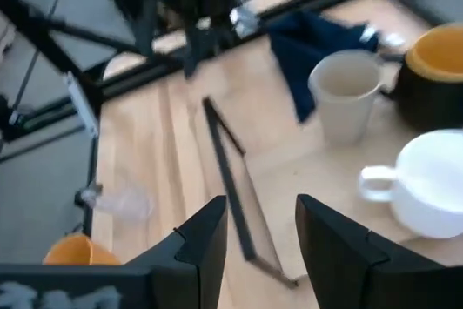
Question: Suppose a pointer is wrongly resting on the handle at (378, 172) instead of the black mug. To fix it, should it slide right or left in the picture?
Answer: right

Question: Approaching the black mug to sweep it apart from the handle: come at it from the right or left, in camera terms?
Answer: left

